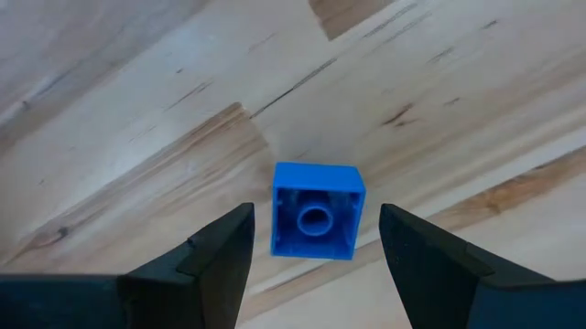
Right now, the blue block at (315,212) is 8 millimetres from the gripper tips.
